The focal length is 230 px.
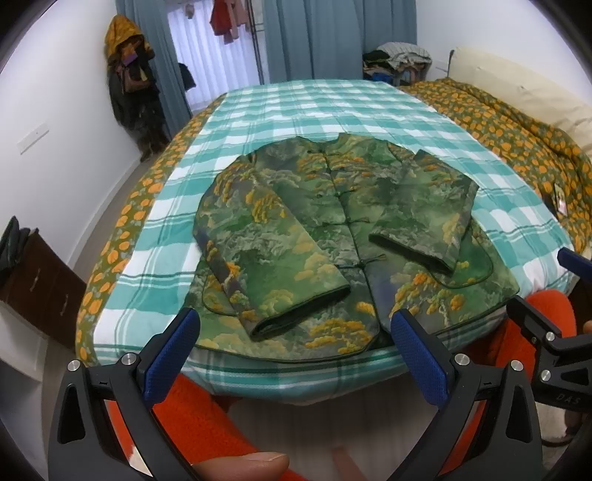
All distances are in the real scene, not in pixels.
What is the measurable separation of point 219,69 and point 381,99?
2.848m

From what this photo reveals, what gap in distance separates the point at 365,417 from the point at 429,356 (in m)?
0.725

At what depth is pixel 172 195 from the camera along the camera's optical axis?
57.1 cm

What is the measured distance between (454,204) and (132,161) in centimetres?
279.9

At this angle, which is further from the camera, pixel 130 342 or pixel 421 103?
pixel 421 103

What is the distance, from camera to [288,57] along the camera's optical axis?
179.5 cm

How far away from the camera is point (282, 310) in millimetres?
263

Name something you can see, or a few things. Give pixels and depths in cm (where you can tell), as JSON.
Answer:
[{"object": "green jacket", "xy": [333, 229], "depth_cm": 38.6}, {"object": "dark brown cabinet", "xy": [37, 281]}]

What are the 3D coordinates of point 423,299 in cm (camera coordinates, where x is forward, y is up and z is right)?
(27.0, -7.3, 17.7)

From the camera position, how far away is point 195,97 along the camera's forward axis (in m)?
2.641

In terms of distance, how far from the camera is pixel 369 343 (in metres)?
0.245

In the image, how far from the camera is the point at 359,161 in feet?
1.779

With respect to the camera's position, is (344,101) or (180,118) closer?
(344,101)

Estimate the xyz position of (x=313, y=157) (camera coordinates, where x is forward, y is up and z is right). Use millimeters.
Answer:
(565, 231, 51)

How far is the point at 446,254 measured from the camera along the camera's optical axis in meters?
0.289

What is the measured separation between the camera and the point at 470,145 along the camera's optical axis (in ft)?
2.219

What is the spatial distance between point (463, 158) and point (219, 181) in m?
0.792

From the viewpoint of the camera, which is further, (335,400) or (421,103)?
(421,103)
